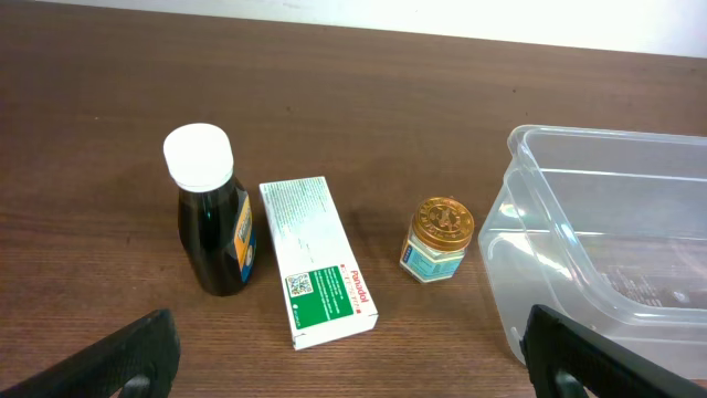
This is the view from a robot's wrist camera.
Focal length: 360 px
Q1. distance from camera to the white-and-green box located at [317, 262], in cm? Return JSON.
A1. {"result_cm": 23}

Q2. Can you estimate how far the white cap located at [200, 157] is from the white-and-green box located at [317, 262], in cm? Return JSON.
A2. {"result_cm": 10}

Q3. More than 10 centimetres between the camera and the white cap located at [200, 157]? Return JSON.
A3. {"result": true}

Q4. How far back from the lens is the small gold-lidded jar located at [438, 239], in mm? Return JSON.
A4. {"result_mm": 227}

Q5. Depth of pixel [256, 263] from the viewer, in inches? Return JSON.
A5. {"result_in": 10}

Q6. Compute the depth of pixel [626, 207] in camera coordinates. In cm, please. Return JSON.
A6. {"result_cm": 28}

